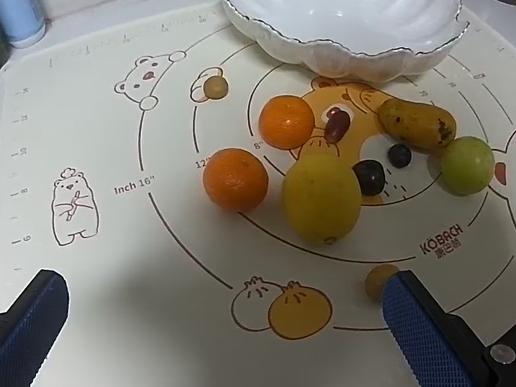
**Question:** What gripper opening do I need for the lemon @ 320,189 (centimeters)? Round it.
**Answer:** 5 centimeters.

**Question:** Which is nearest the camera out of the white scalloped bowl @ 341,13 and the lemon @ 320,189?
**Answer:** The lemon.

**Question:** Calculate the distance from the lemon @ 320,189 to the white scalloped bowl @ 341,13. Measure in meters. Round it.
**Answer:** 0.32 meters.

